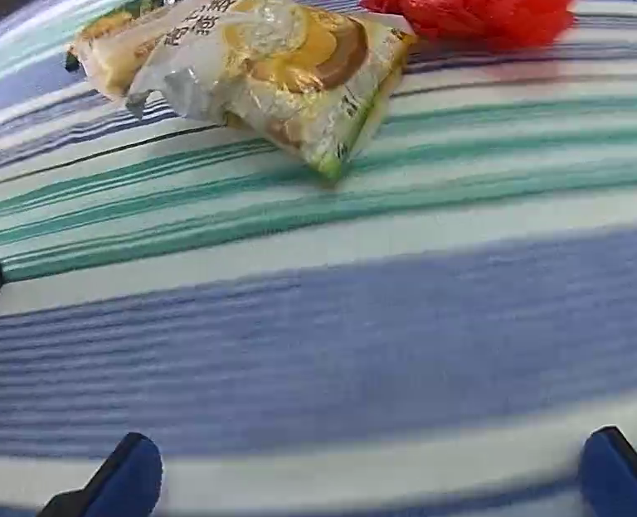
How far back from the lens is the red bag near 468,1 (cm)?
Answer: 17.5 cm
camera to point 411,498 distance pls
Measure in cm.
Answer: 10.4 cm
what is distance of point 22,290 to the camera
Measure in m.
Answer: 0.167 m
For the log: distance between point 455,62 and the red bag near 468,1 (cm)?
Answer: 2.9 cm
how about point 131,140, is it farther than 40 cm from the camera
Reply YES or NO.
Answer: NO
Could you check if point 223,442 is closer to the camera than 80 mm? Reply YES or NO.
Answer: NO
